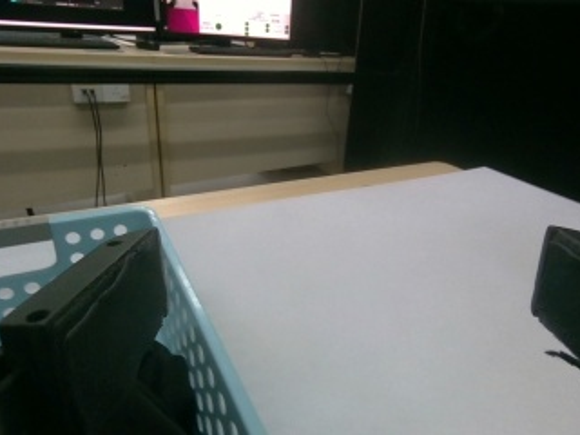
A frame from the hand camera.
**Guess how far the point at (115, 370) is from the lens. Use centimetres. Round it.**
7 cm

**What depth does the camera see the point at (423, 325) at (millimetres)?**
319 mm

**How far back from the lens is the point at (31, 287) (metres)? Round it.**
0.27 m

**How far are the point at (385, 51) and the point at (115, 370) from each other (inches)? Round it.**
62 in

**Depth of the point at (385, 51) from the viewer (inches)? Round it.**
57 in

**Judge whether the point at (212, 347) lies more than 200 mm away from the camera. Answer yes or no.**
no

